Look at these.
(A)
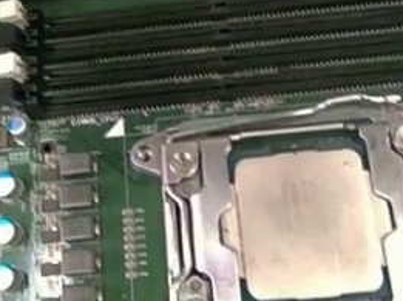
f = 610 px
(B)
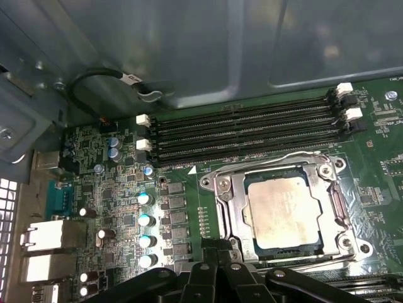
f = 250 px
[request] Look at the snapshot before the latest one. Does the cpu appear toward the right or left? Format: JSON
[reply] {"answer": "right"}
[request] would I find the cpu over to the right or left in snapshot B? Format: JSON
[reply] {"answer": "right"}
